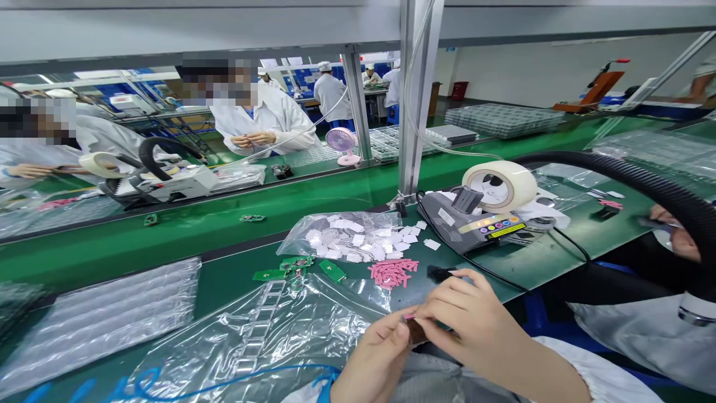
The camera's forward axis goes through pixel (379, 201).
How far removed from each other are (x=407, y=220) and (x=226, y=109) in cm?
113.7

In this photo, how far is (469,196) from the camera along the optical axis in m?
0.322

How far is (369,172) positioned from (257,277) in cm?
63.7

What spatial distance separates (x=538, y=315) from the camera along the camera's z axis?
77.1cm

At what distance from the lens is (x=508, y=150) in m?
1.076

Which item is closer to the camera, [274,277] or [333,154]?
[274,277]

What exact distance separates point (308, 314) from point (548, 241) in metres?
0.579

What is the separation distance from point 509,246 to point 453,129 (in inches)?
34.81

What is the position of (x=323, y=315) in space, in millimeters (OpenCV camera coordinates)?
(-104, 280, 329)

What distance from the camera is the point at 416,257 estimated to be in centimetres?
40.7

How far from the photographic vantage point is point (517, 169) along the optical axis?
0.926ft

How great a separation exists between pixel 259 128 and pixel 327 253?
968 millimetres

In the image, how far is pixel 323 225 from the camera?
0.475m

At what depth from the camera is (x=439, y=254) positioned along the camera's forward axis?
41.3 centimetres

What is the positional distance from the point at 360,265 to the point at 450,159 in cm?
73.9

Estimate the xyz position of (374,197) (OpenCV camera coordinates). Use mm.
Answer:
(-29, -31, 1004)

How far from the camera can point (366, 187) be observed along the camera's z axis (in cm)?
89.0

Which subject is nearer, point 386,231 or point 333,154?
point 386,231

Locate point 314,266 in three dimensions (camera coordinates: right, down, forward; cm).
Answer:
(-14.8, 19.6, 40.3)

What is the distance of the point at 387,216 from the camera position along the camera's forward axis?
492 mm
